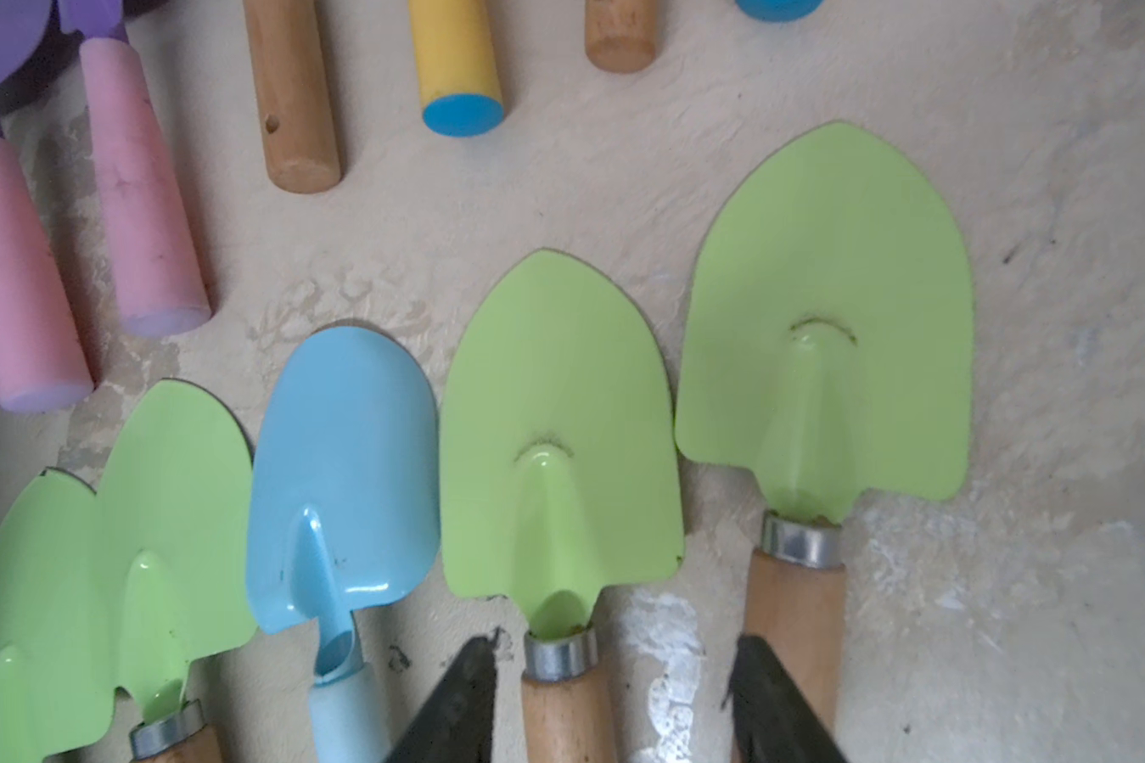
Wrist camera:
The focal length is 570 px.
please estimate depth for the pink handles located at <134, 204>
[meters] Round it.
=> Roughly 0.20 meters from the viewpoint.
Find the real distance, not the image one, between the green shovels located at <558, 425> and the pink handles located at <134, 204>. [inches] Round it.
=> It comes to 7 inches.
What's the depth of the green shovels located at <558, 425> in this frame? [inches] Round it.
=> Somewhere near 7 inches.
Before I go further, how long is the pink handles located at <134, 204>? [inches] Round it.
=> around 4 inches
